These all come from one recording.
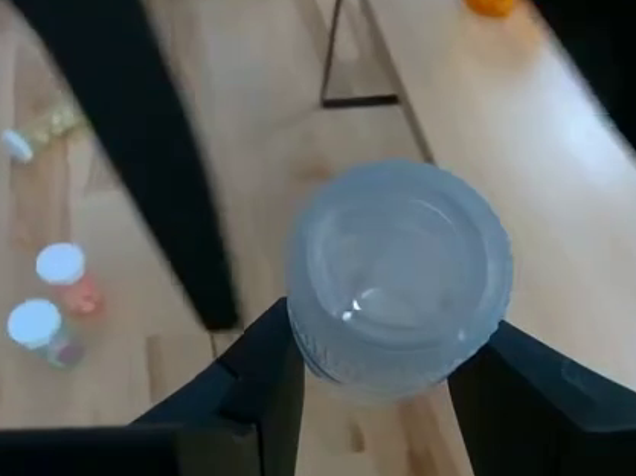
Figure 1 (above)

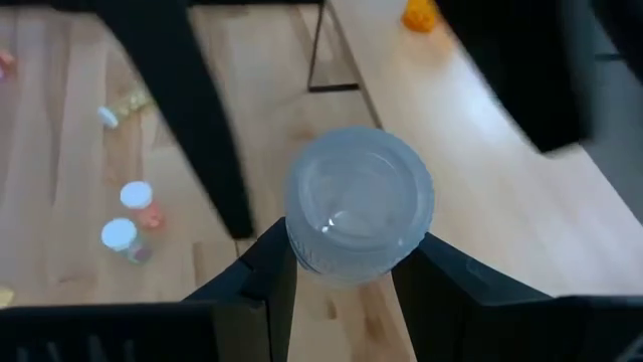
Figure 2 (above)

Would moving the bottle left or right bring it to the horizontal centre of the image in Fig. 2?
right
